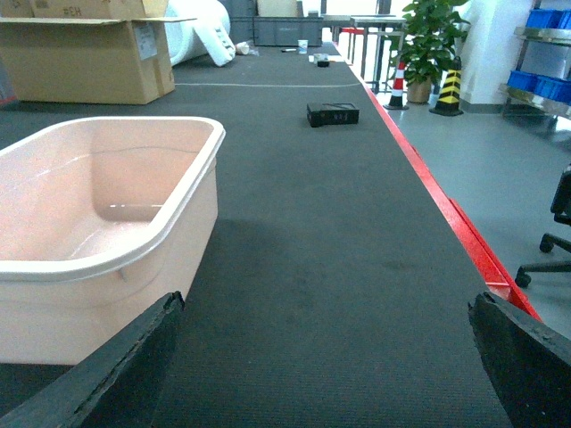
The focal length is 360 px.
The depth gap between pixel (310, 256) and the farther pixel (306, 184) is 19.7 cm.
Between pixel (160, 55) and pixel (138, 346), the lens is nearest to pixel (138, 346).
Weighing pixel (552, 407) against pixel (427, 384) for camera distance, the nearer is pixel (552, 407).
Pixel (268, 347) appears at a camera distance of 35.3 cm.
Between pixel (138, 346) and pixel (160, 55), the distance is 140.0 cm.
